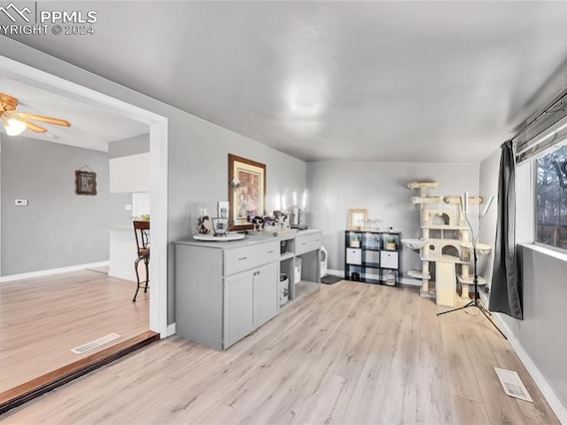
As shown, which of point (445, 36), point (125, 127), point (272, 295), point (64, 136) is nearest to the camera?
point (445, 36)

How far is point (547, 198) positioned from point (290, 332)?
8.61 feet

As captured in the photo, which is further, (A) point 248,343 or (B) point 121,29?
(A) point 248,343

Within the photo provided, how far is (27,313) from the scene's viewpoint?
3198 millimetres

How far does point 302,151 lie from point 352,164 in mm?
1258

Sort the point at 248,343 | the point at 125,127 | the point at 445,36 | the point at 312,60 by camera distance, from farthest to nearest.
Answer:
the point at 125,127, the point at 248,343, the point at 312,60, the point at 445,36

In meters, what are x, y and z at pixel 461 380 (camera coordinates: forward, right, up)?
(2.03, 1.35, -1.27)

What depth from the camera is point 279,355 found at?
7.88 feet

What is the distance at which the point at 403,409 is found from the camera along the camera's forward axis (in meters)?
1.75

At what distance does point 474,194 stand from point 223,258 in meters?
4.34

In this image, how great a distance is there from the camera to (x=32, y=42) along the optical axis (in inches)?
65.7

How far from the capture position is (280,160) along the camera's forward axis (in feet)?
15.2

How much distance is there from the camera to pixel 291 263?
12.5ft

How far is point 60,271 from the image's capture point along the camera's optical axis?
5.14 meters

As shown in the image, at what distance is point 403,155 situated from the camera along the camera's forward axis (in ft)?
14.1

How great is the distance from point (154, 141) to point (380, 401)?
111 inches

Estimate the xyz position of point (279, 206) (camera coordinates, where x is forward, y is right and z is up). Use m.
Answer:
(4.66, -0.07, 0.11)

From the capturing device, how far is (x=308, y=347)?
2537 millimetres

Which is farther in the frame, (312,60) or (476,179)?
(476,179)

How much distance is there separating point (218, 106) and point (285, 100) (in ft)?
2.21

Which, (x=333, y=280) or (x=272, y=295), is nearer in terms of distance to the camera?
(x=272, y=295)

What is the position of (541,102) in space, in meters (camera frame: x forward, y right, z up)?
(2.12, 2.05, 0.88)

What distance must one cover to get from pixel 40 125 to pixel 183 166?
2.67 meters
